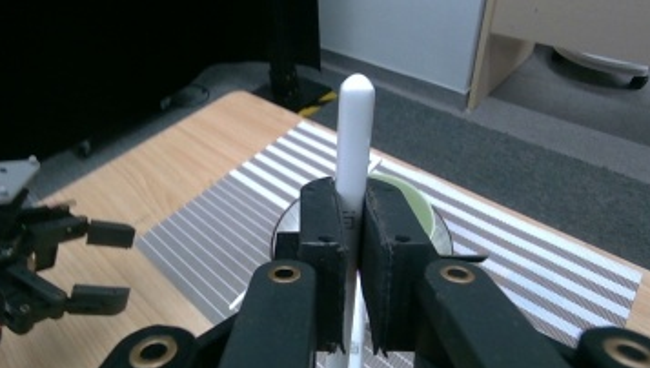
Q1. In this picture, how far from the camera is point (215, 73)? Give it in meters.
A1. 1.95

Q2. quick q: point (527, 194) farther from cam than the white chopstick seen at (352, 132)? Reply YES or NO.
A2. YES

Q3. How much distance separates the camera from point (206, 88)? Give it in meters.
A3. 1.86

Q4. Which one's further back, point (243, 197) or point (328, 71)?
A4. point (328, 71)

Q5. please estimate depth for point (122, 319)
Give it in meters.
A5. 0.39

